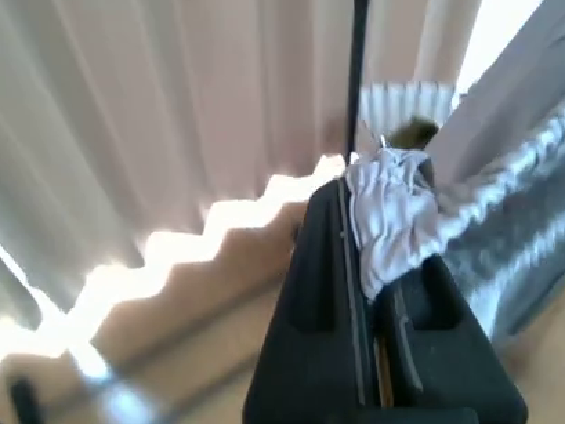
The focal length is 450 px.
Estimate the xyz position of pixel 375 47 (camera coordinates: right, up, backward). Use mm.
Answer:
(234, 420, -1127)

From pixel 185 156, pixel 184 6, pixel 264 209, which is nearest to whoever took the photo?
pixel 184 6

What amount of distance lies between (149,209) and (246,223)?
0.298 meters

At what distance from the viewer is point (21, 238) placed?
92.8 centimetres

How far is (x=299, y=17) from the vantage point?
37.33 inches

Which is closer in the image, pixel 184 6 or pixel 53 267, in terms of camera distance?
pixel 184 6

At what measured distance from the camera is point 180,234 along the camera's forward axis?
1.170m

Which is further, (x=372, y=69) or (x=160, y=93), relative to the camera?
(x=372, y=69)

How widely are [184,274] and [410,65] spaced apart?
84.6 cm

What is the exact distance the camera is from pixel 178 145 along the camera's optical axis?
97.9 centimetres

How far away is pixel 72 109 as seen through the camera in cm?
81.1

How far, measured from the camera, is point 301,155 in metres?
1.232

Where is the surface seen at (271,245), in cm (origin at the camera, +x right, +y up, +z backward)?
(-3.1, -8.9, -123.8)

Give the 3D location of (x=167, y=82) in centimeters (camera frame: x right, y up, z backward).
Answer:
(-21.7, 24.7, -87.2)

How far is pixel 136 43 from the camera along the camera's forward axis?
0.792 m

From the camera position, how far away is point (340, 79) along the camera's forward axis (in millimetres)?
1130

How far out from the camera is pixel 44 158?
33.41 inches

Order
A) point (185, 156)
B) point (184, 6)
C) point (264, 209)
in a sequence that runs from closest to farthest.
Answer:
point (184, 6), point (185, 156), point (264, 209)

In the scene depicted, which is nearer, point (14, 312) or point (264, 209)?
point (14, 312)

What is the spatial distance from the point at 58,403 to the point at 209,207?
538 millimetres

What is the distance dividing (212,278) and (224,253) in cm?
8.0

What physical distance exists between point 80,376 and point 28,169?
469 millimetres

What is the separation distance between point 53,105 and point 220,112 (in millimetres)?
328
